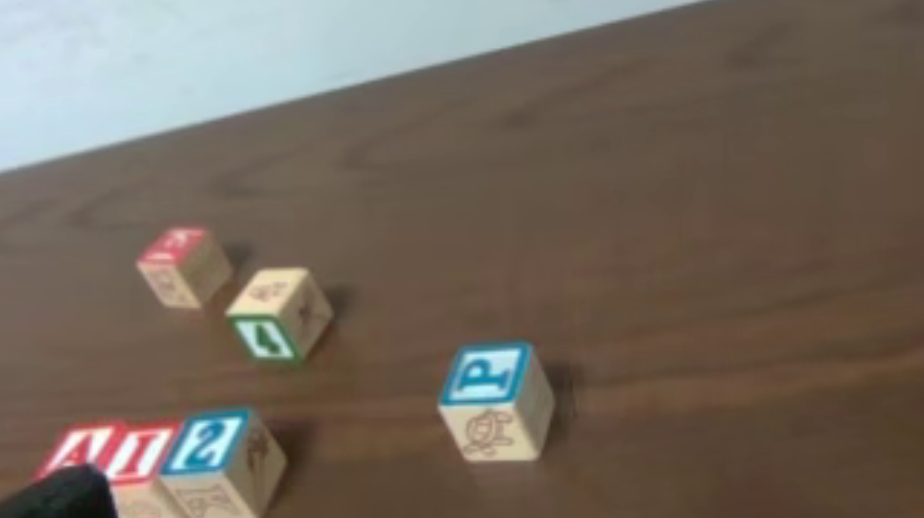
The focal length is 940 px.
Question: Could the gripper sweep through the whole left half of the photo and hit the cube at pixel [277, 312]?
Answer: yes

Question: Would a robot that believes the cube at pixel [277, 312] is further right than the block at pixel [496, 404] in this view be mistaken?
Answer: yes

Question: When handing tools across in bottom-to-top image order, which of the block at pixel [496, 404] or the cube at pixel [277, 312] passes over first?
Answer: the block

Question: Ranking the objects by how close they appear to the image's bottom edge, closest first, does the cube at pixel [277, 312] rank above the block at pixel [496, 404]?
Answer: no

